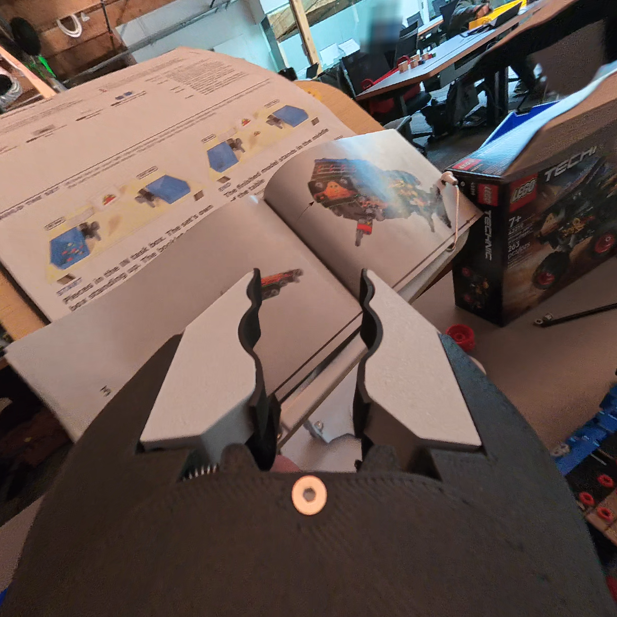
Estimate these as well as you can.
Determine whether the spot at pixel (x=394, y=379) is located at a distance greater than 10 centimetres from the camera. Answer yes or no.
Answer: No.
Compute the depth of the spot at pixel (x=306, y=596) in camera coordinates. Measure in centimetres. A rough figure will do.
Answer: About 4 centimetres.
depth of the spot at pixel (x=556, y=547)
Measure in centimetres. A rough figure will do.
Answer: About 5 centimetres.
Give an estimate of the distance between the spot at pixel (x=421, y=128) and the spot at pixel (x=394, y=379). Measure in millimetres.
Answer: About 4084 millimetres.
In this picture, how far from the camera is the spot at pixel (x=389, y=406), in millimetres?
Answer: About 69 millimetres.
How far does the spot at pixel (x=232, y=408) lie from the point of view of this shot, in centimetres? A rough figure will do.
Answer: About 7 centimetres.
